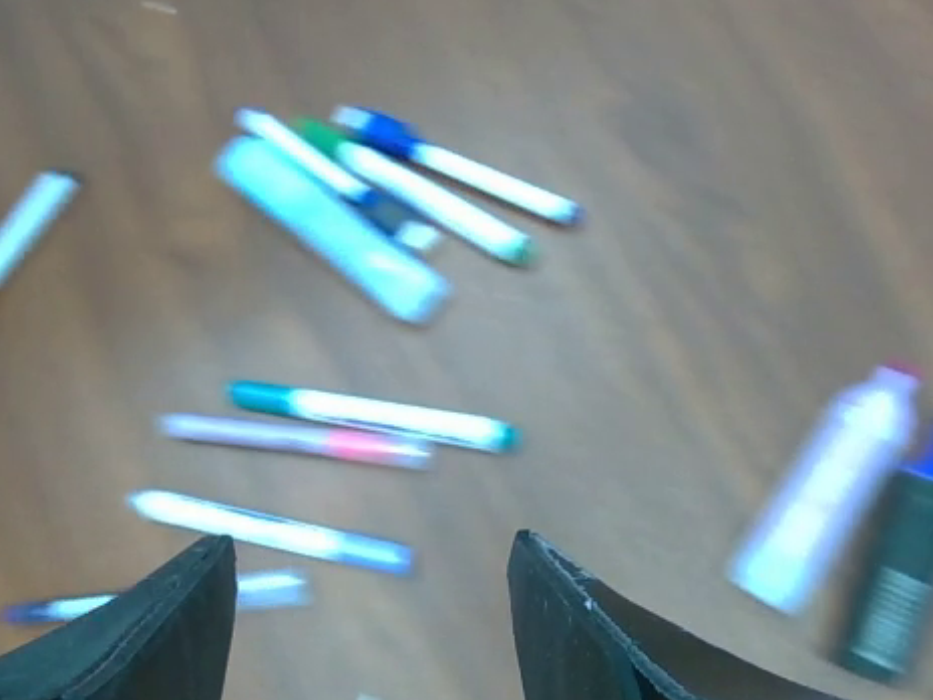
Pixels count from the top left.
Q: the teal highlighter at 252,163 how wide
A: 0.9 inches
Q: What's the camera's distance to the green-ended pen at 457,429?
A: 12.7 inches
Q: Please report the distance between the lens and the teal highlighter at 252,163.
A: 13.9 inches
